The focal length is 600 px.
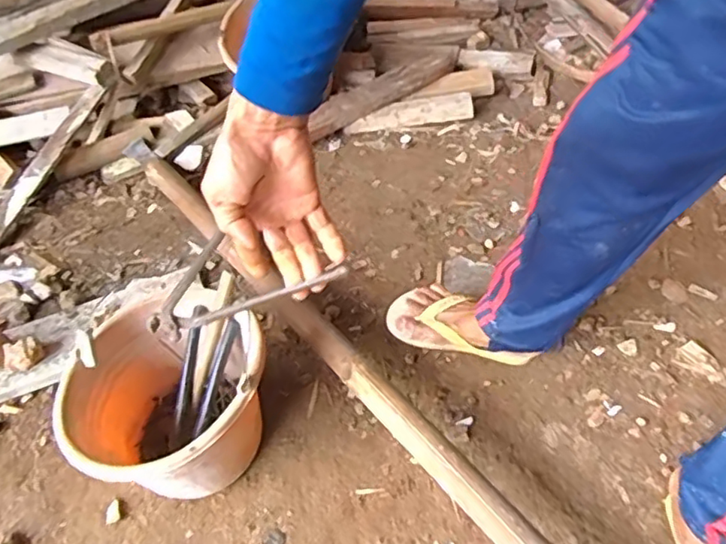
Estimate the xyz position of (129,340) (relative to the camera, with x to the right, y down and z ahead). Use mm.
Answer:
(-341, 99, 882)

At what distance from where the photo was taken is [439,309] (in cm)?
94.1

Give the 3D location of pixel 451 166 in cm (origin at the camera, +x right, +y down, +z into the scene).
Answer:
(18.8, -22.5, 128.4)

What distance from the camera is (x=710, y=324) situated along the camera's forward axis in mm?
983

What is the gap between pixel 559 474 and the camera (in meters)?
0.844

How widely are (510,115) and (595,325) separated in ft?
1.940

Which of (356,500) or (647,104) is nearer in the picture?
(647,104)

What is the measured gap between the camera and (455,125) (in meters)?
1.364

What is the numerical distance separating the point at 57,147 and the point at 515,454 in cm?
118.0

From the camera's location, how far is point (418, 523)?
816mm

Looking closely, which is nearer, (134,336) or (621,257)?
(621,257)

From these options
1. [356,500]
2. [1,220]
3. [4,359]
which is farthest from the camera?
[1,220]

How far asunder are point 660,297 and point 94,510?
96.7cm

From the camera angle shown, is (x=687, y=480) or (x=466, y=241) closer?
(x=687, y=480)

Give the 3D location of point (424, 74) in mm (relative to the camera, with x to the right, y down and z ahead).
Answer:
(141, -454, 1384)

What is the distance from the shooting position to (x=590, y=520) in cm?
79.3

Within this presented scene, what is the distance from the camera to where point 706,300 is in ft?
3.339

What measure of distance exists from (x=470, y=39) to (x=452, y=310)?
0.943 m

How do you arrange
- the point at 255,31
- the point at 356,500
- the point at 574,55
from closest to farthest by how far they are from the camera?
the point at 255,31
the point at 356,500
the point at 574,55

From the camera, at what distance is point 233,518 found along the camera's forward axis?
85.2cm

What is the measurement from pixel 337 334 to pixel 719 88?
572 millimetres

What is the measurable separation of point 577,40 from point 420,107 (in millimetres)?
510

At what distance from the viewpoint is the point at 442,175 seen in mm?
1270
